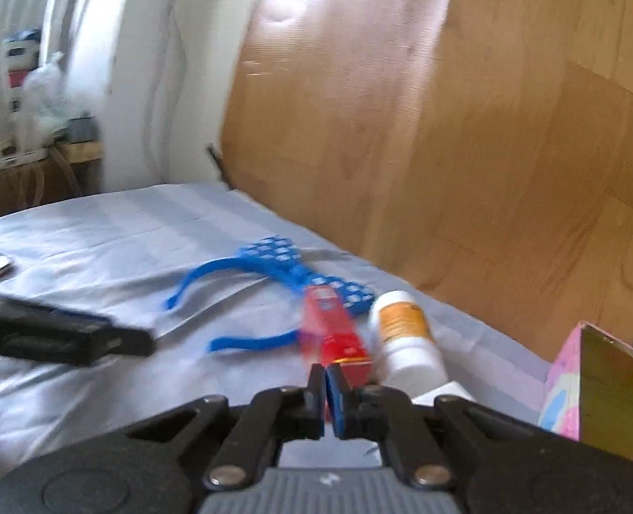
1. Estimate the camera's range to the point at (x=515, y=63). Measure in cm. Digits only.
27.3
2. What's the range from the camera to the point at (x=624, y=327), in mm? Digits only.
273
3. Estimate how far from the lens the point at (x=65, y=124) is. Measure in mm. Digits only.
618
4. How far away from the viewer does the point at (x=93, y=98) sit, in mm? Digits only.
565
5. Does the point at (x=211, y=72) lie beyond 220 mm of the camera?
Yes.
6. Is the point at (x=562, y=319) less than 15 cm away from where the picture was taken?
No.
